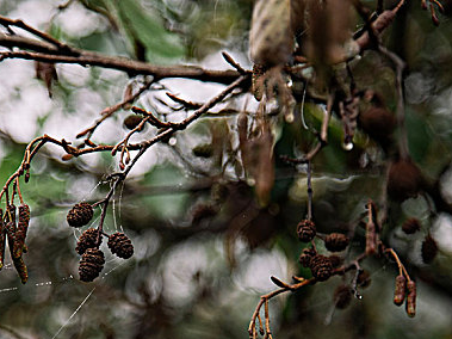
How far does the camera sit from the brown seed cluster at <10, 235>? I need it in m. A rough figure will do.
~0.38 m.
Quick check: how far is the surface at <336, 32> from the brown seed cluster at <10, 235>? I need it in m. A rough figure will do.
~0.17 m.
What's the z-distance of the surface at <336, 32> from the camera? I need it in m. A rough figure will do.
~0.27 m.
